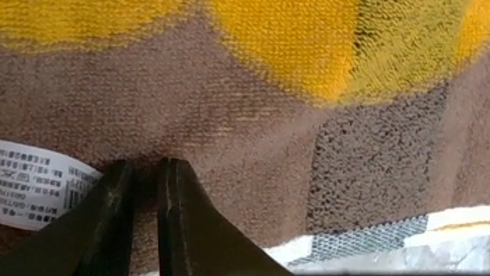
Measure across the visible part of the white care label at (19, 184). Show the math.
Physical size ~ 1.8 cm
Edge pixels: (10, 225), (28, 146)
Apparent size = sqrt((28 - 10)**2 + (225 - 146)**2) = 81 px
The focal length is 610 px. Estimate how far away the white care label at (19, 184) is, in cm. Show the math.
Depth = focal length * physical size / apparent size = 610 * 1.8 / 81 = 13.6 cm
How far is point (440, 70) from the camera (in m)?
0.180
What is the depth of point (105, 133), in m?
0.139
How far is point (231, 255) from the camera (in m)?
0.087
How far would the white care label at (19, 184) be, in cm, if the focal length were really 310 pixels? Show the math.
Depth = focal length * physical size / apparent size = 310 * 1.8 / 81 = 6.9 cm
